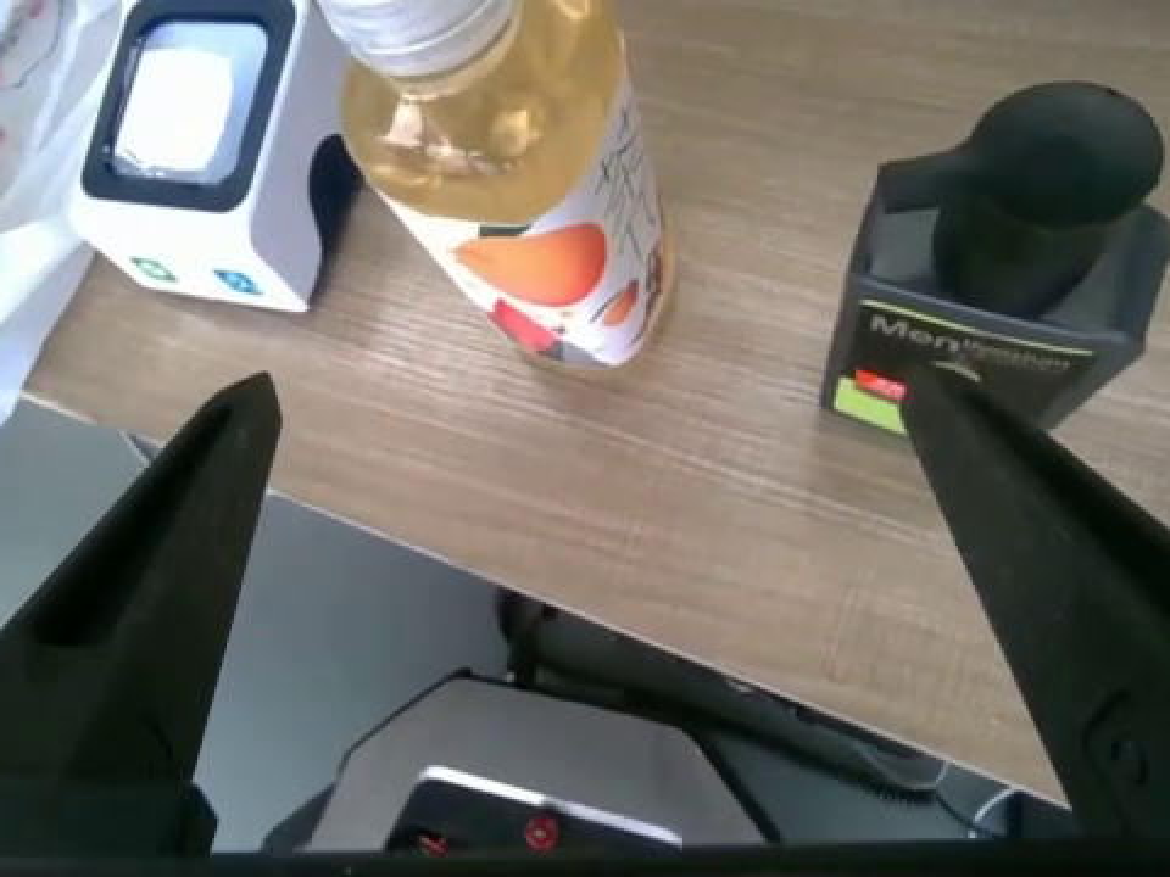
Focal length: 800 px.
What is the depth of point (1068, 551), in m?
0.082
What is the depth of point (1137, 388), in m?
0.256
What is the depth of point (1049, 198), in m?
0.144
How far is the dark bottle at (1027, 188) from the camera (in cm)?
14.4
